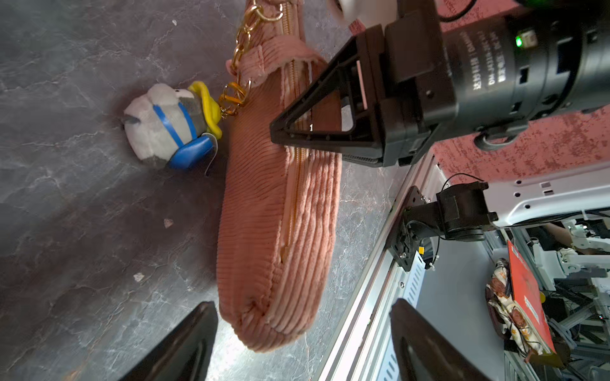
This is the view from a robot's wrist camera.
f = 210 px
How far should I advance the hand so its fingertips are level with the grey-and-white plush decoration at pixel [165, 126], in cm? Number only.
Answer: 12.6
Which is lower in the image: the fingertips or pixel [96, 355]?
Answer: pixel [96, 355]
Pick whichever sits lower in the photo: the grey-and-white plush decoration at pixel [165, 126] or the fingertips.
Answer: the fingertips
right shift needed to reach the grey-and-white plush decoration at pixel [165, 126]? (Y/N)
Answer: N
